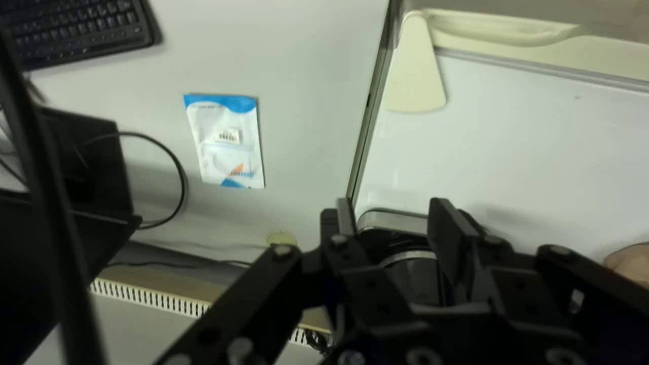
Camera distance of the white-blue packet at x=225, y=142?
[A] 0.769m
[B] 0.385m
[A]
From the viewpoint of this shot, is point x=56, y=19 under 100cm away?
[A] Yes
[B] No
[A]
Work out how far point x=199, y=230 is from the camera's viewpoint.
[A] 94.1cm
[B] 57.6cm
[A]
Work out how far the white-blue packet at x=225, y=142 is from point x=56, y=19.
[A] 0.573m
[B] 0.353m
[B]
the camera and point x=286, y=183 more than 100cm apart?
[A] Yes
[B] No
[B]
